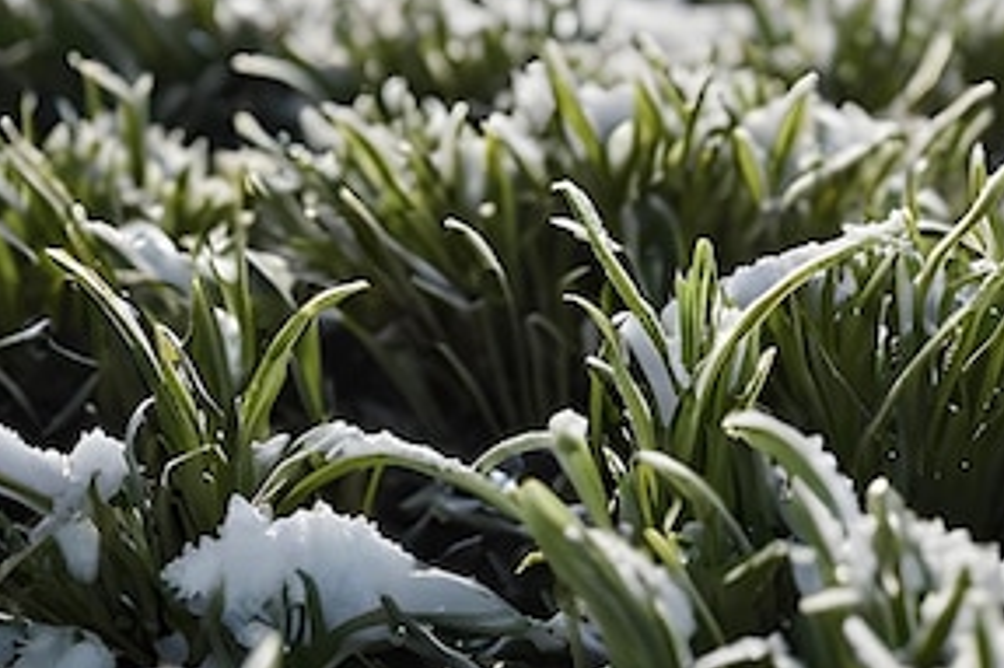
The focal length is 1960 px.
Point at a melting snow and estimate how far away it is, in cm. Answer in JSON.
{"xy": [50, 484], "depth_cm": 42.9}
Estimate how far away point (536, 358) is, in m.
0.522
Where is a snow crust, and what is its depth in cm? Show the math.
Pixel: (320, 575)
Edges: (173, 561), (519, 617)
Span in the image = sqrt((519 - 173)^2 + (617 - 561)^2) = 351 px
Real span ≈ 7.5 cm
Distance from the camera = focal length * real span / span in the image = 1960 * 7.5 / 351 = 41.9 cm
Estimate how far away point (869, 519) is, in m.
0.371
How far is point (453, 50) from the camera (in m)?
0.713
